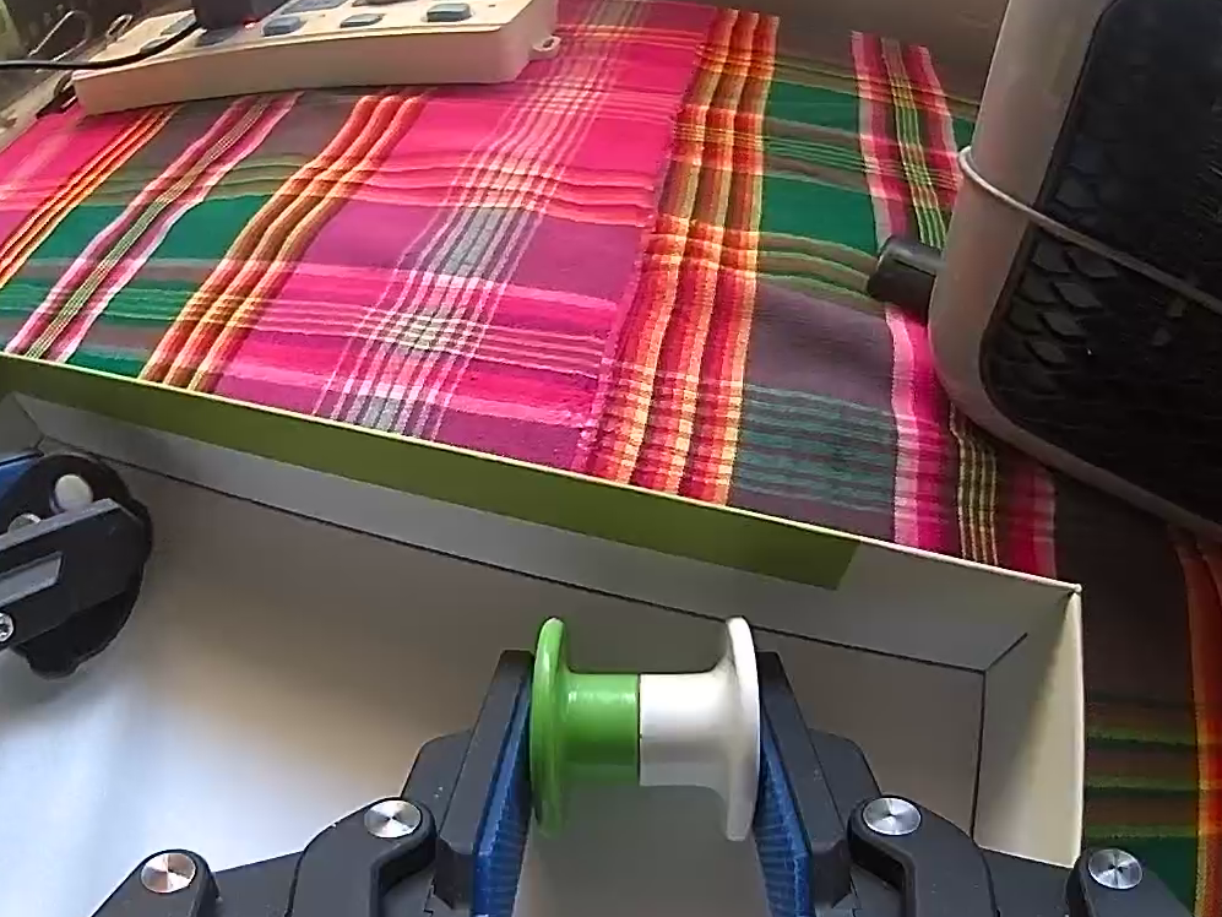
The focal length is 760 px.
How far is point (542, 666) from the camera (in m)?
0.097
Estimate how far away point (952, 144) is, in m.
0.247
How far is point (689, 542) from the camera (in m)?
0.116
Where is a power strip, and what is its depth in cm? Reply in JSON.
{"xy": [463, 31], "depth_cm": 24.3}
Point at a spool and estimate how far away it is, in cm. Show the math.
Location: (592, 727)
Endpoints: (530, 729), (759, 729)
Size in pixels = 759 - 530 = 229 px
True size: about 2.9 cm
Depth = focal length * true size / size in pixels = 760 * 2.9 / 229 = 9.6 cm
